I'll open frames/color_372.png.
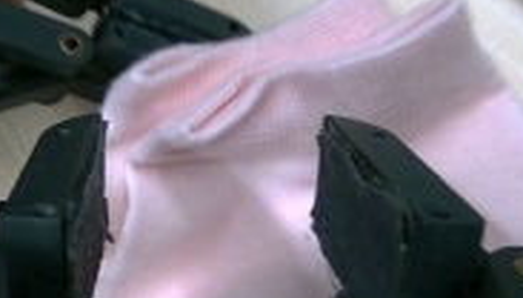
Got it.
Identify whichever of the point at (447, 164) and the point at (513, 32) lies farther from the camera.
The farther one is the point at (513, 32).

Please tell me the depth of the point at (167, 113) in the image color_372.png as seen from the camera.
I'd estimate 116 mm.

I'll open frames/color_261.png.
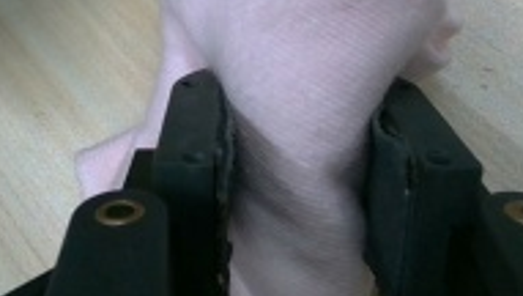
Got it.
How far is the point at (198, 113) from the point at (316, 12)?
Approximately 22 mm.

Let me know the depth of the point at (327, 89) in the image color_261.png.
I'd estimate 83 mm.

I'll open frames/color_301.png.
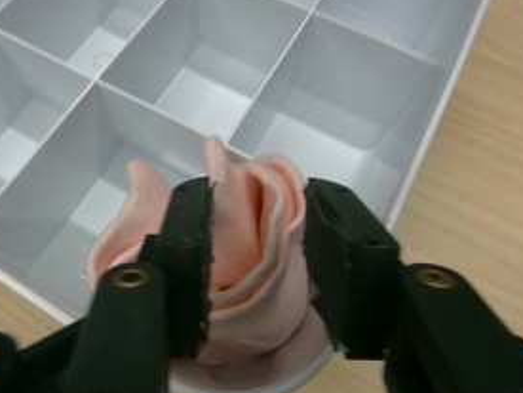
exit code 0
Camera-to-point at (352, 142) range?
Roughly 231 mm.

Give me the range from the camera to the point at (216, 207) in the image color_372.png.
The camera is 125 mm from the point at (216, 207) in the image color_372.png.

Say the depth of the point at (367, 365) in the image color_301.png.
It's 190 mm away.

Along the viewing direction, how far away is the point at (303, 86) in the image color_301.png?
Maybe 229 mm.

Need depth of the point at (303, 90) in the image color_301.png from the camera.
230 mm, roughly.

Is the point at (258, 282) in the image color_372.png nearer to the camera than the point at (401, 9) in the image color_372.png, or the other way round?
I'd say the point at (258, 282) in the image color_372.png.

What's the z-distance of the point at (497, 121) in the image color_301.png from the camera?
About 249 mm from the camera.

